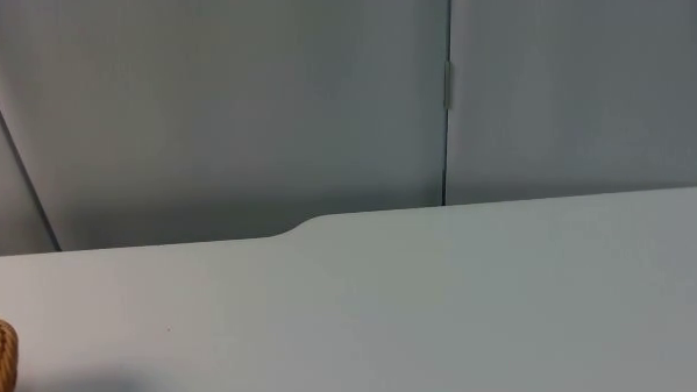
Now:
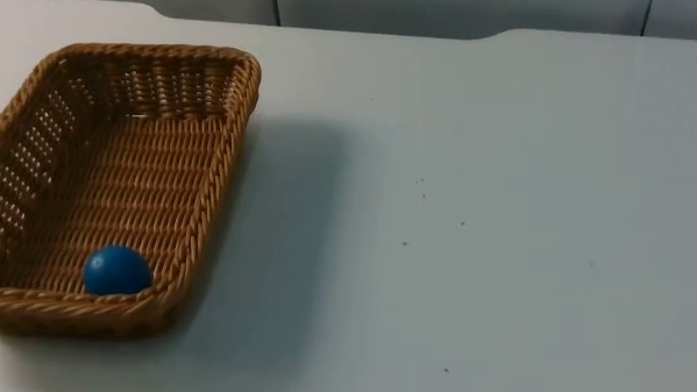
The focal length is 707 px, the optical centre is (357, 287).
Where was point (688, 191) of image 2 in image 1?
[524, 390]
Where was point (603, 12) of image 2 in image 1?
[400, 186]
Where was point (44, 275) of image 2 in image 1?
out of view
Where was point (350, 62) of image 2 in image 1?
[138, 284]
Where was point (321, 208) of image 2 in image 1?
out of view
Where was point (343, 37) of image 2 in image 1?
[128, 254]
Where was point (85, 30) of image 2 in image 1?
out of view
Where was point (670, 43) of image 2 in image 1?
[472, 210]
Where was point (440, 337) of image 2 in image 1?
out of view
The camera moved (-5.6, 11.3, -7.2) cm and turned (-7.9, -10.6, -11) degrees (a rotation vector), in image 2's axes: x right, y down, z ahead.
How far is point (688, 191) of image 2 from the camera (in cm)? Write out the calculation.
Same point in image 1: (524, 390)
Lens distortion: small
Corrected for the turn = (524, 390) rotated by (7.9, 10.6, 11) degrees = (651, 340)
Disparity in y = 340 - 191 = 149 px
Pixels from centre = 340 - 287 = 53 px
Depth = (focal length × move down - pixels from centre × move ahead) / disparity = (707 × 11.3 - 53 × (-7.2)) / 149 = (7989.1 - (-381.6)) / 149 = 8370.7 / 149 = 56.2 cm
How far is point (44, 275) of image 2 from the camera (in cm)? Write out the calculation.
Same point in image 1: out of view, so can't triangulate
Depth by eye ≈ 53.2 cm
